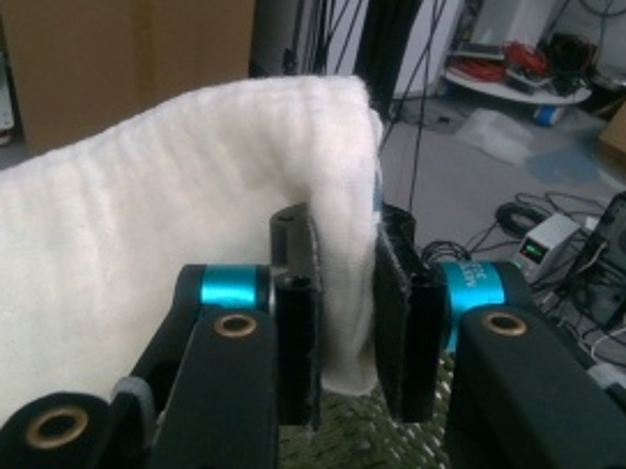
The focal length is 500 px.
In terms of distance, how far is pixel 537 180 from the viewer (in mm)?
2117

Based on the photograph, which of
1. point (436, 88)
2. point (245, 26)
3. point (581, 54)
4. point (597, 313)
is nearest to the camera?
point (597, 313)

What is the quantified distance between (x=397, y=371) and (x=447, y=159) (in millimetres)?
2154

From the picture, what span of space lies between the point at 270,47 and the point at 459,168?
94.6 cm

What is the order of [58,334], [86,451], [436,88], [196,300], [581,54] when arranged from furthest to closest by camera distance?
1. [581,54]
2. [436,88]
3. [58,334]
4. [196,300]
5. [86,451]

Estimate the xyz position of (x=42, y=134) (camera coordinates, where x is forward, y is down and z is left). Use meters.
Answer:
(1.500, -0.311, 0.839)

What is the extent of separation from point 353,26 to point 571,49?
2185 mm

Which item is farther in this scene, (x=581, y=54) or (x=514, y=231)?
(x=581, y=54)

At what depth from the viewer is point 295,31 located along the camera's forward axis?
6.365 ft

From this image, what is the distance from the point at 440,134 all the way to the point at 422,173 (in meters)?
0.40

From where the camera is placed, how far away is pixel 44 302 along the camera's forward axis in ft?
0.36

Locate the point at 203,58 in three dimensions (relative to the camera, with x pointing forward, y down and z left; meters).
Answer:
(1.586, -0.568, 0.353)

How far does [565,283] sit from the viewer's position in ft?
4.86

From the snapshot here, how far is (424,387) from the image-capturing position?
8.2cm

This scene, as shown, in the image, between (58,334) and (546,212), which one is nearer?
(58,334)

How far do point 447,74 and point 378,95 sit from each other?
1490 millimetres

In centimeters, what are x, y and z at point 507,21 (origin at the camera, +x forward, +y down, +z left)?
(260.9, -109.9, -99.9)

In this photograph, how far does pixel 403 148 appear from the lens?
2.15 m

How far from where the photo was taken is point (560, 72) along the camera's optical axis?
263.3cm

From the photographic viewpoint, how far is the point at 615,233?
133.8cm

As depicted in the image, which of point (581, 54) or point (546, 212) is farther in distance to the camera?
point (581, 54)

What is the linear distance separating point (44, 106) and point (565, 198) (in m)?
1.91

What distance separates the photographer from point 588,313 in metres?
1.46
